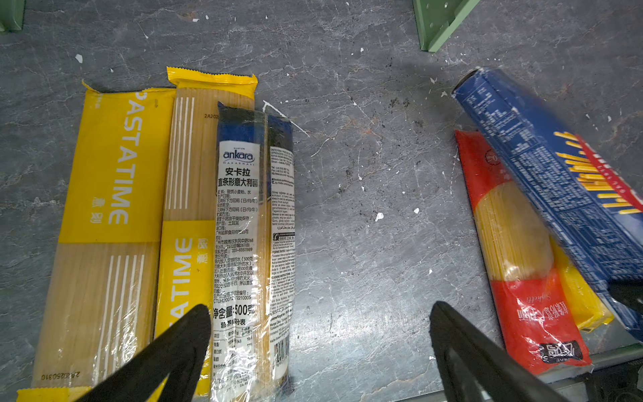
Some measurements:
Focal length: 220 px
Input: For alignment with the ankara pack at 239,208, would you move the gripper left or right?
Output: Left.
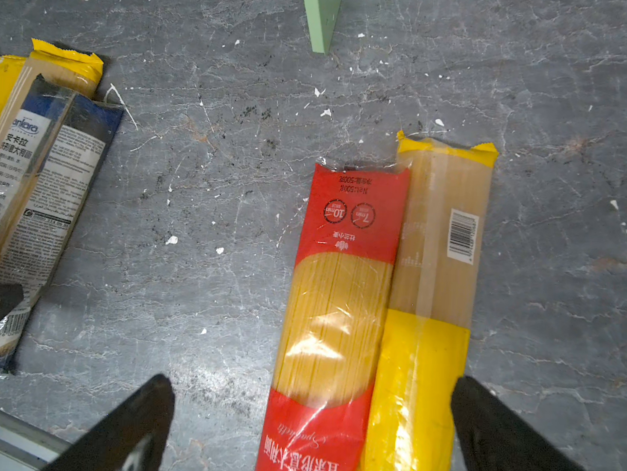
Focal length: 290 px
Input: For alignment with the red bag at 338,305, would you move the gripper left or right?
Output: Right.
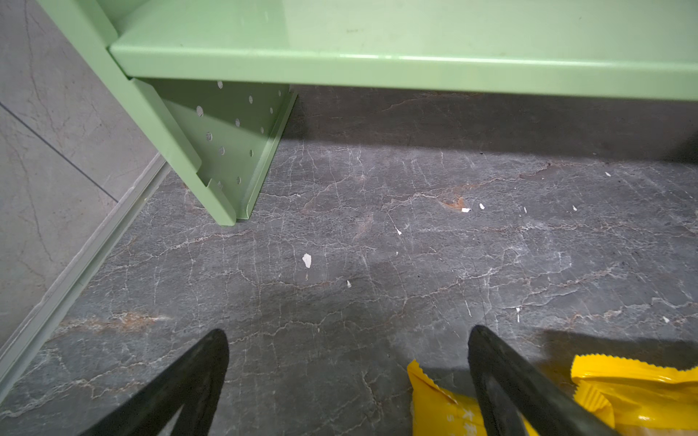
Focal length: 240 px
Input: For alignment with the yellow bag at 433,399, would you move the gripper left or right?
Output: Right.
